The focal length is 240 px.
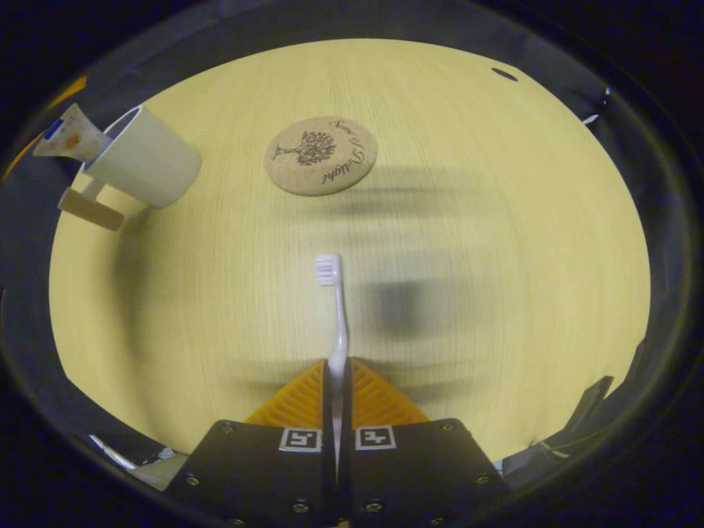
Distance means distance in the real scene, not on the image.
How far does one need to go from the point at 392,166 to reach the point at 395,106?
0.096 m

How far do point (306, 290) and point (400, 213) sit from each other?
3.59 inches

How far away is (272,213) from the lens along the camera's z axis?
0.556ft

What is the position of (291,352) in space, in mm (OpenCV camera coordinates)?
(-41, 70, 149)

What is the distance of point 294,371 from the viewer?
0.146 m

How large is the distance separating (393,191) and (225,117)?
23.3cm

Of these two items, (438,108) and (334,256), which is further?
(438,108)

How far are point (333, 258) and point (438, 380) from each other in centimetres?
12.4

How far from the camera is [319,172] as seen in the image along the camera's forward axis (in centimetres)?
16.9

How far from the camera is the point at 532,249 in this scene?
0.498 ft

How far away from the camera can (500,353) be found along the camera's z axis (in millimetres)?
139

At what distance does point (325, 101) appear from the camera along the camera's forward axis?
7.65 inches

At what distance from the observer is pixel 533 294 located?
14.5cm

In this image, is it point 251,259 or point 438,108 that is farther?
point 438,108

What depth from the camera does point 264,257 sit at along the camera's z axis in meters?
0.163

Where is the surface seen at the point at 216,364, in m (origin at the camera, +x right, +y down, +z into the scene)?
(-0.106, 0.091, 0.148)

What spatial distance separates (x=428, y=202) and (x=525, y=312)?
0.404ft

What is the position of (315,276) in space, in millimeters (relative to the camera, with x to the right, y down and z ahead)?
(-25, 9, 158)

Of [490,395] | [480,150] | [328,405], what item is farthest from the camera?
[480,150]

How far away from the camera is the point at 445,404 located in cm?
13.4

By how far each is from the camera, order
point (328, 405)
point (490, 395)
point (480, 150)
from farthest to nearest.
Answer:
point (480, 150), point (490, 395), point (328, 405)

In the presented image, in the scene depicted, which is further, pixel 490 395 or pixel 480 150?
pixel 480 150

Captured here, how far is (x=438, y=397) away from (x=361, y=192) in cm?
18.2
